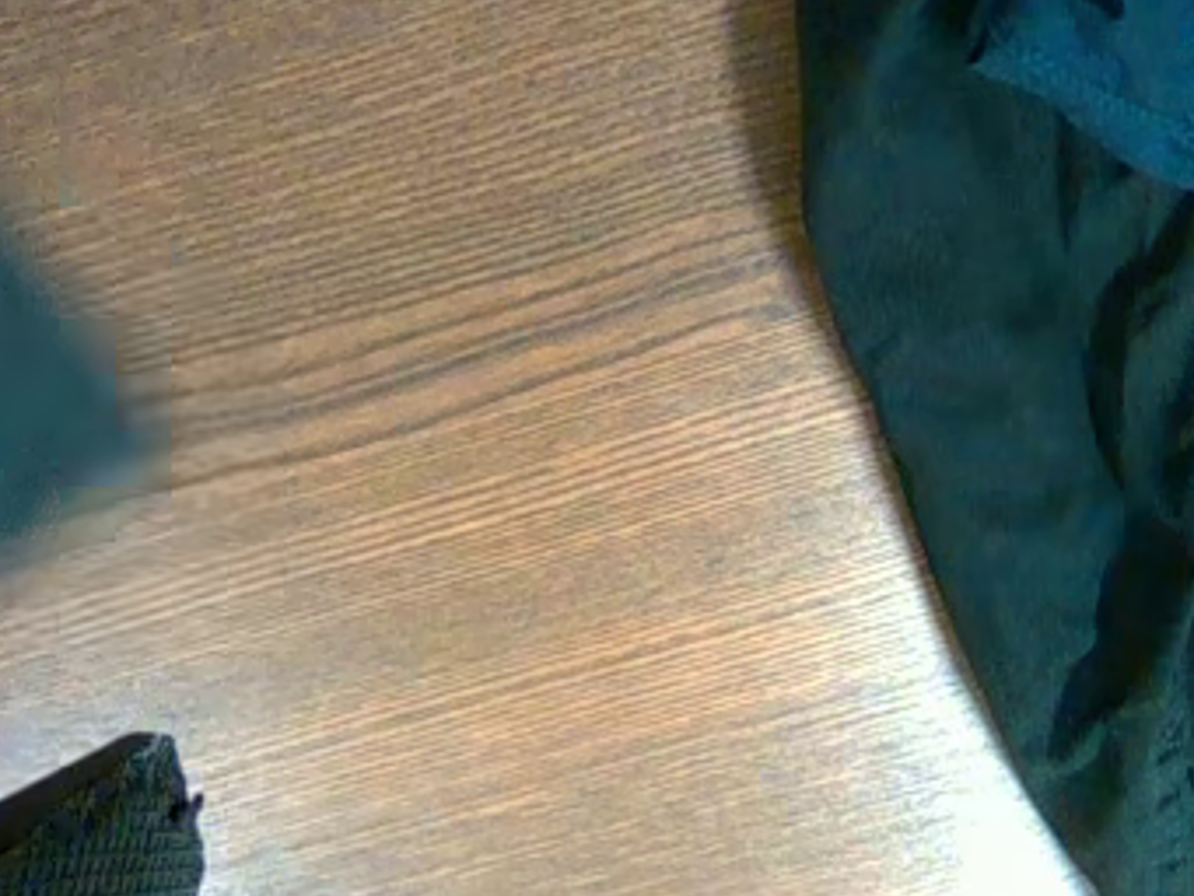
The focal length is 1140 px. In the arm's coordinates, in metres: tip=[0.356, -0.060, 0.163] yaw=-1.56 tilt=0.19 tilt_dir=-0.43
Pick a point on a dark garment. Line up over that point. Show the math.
Dark garment: pixel (1083, 460)
Where the gripper would land: (665, 346)
Gap right in the image ≈ 0.094 m
Gap up in the image ≈ -0.024 m
Image right, in the arm's axes = (cos(yaw), sin(yaw)) = (cos(-1.56), sin(-1.56)) = (0.011, -1.000)
Image up, in the arm's axes = (-sin(yaw), cos(yaw)) = (1.000, 0.011)
Move = gap right × image right + gap up × image up = 0.094 × (0.011, -1.000) + (-0.024) × (1.000, 0.011) = (-0.023, -0.094) m
Target = tip + move = (0.356, -0.060) + (-0.023, -0.094) = (0.333, -0.154) m
Length of the move = √((-0.023)² + (-0.094)²) = 0.097 m
Already lined up (within 0.02 m)? 0.097 ≥ 0.02, so no
